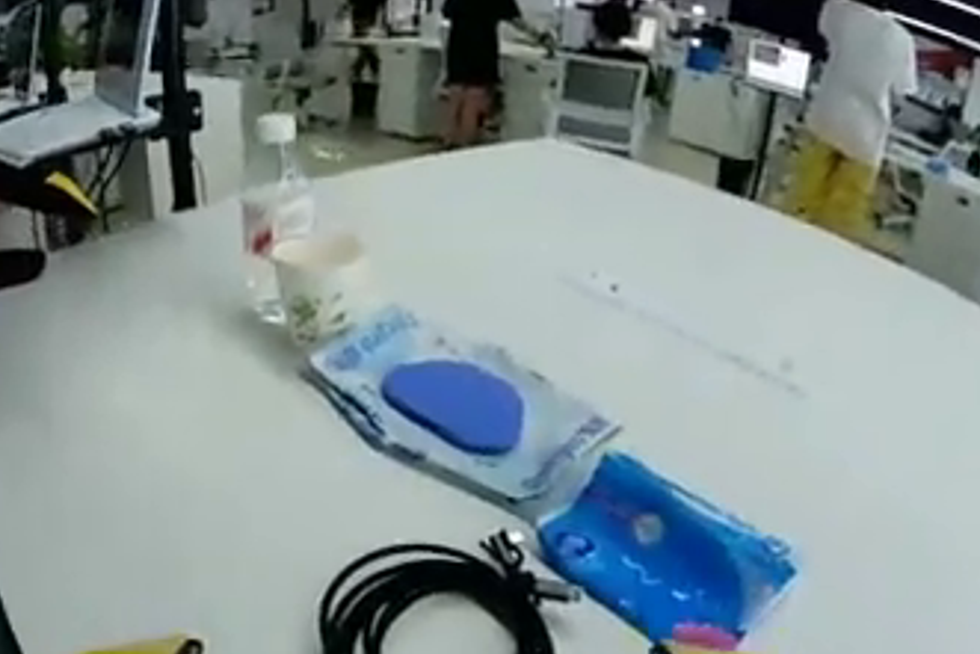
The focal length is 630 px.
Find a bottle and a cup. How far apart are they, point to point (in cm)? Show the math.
Bottle: pixel (279, 205), depth ≈ 47.8 cm
Cup: pixel (324, 291), depth ≈ 45.9 cm
Gap across the image ≈ 8.4 cm
Depth gap = 47.8 - 45.9 = 1.9 cm
Straight-line distance = √(gap across the image² + depth gap²) = √(8.4² + 1.9²) = 8.6 cm
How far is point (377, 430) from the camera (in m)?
0.416
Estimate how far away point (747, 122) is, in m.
3.954
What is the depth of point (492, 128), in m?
3.744
